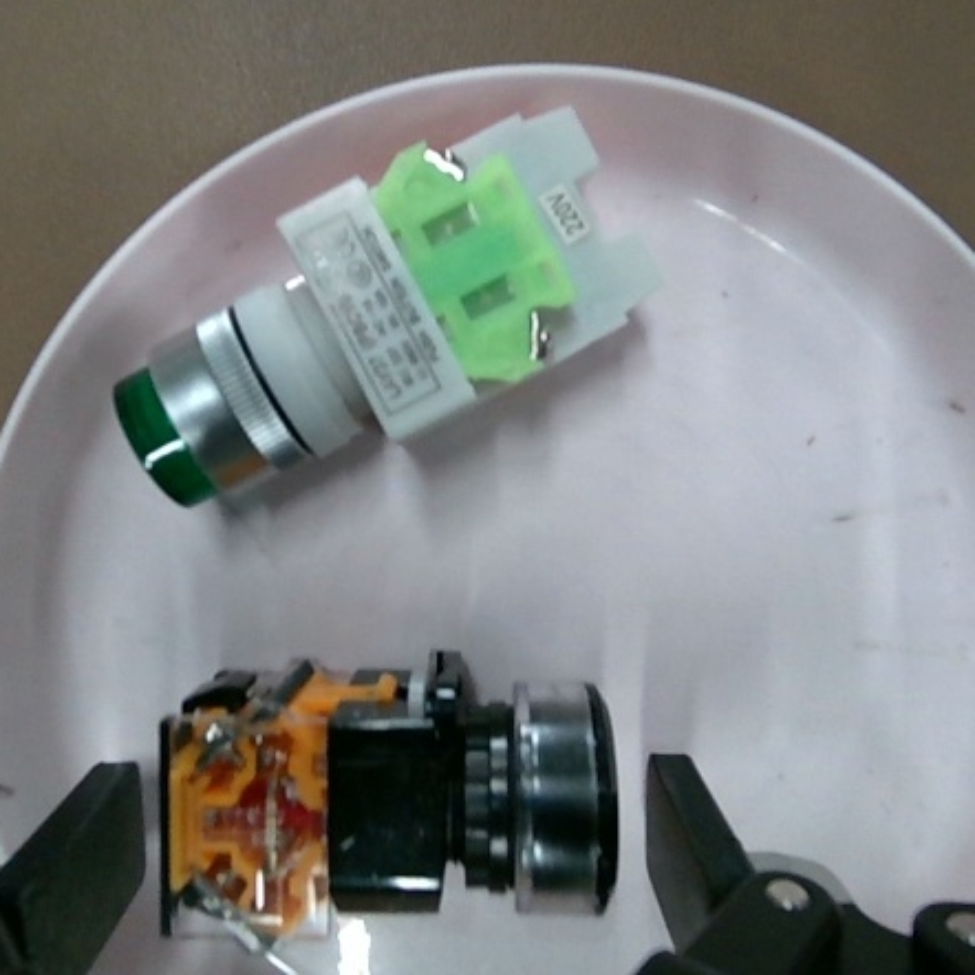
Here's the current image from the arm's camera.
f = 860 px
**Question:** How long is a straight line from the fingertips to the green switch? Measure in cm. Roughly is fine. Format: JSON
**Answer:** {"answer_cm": 9}

